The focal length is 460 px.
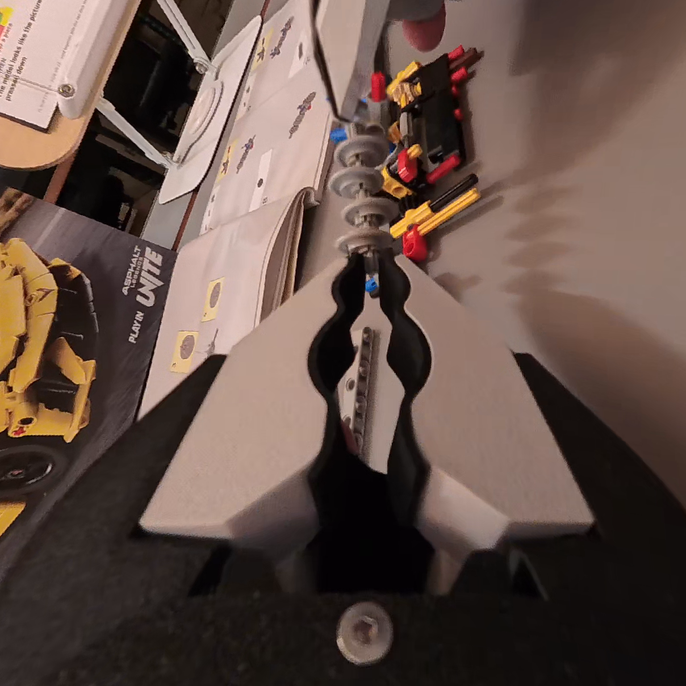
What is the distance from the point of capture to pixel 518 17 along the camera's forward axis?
0.636ft

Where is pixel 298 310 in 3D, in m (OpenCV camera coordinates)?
(-0.010, -0.008, 0.110)

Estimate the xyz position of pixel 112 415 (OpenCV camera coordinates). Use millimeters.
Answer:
(-194, 59, 412)

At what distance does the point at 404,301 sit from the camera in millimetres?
113

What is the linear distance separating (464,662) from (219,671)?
25 millimetres

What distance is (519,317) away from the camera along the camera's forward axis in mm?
154

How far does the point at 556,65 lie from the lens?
0.17 m

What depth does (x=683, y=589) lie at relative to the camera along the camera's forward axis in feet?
0.19

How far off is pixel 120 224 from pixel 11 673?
93.29 inches

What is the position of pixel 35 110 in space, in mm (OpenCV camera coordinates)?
(-264, -204, 404)

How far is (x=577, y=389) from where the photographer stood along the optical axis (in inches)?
5.24

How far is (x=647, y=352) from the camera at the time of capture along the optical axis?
121 millimetres

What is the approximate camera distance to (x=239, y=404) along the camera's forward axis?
0.09m

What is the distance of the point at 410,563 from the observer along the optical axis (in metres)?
0.16
